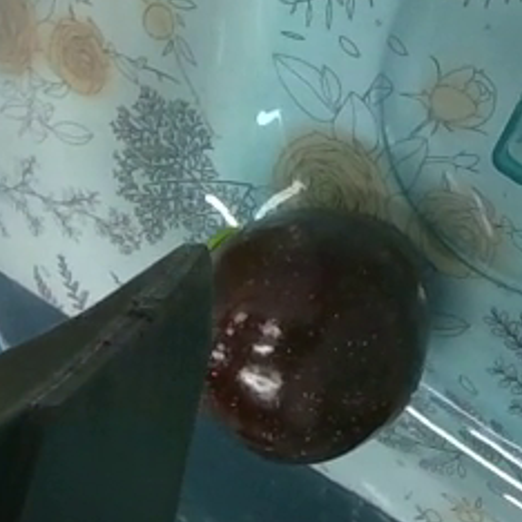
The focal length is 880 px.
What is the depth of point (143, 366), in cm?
10.8
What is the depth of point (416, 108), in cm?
23.6
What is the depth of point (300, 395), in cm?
20.8
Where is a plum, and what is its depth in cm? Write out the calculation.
Pixel: (320, 297)
Edge pixels: (311, 461), (325, 210)
Span in pixels = √((325 - 311)² + (461 - 210)²) = 251 px
Real span ≈ 6.3 cm
Distance = focal length × real span / span in pixels = 880 × 6.3 / 251 = 22.1 cm
